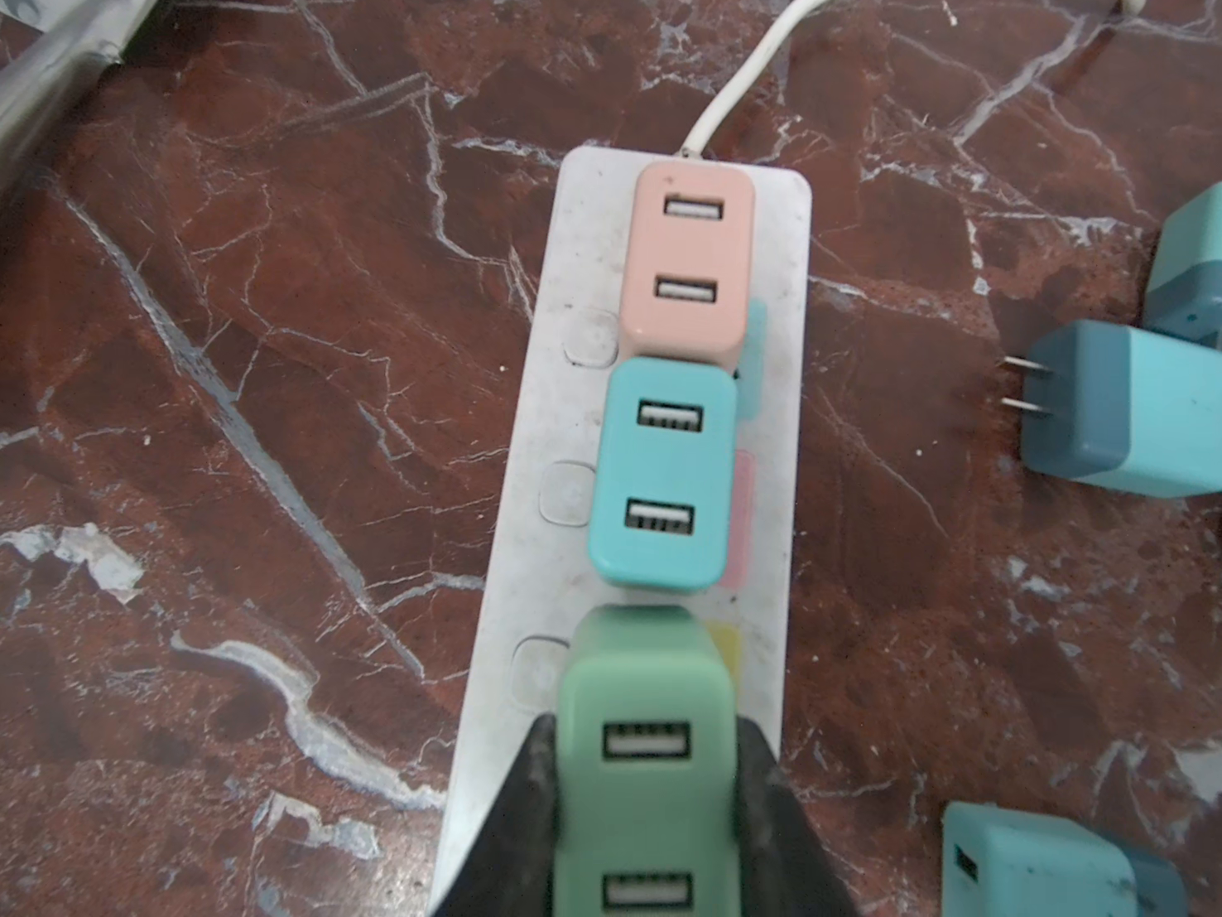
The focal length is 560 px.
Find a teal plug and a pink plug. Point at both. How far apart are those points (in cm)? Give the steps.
Teal plug: pixel (665, 475), depth ≈ 10.4 cm
Pink plug: pixel (694, 260), depth ≈ 11.4 cm
Offset in the image plane ≈ 4.0 cm
Depth offset = 11.4 − 10.4 = 1.0 cm
Total distance = √(offset in the image plane² + depth offset²) = √(4.0² + 1.0²) = 4.1 cm
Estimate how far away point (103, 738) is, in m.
0.16
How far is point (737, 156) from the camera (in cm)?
20.9
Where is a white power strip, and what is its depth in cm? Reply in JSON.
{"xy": [553, 405], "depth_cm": 15.5}
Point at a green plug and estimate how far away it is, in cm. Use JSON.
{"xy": [640, 670], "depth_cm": 7.9}
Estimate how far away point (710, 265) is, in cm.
11.4
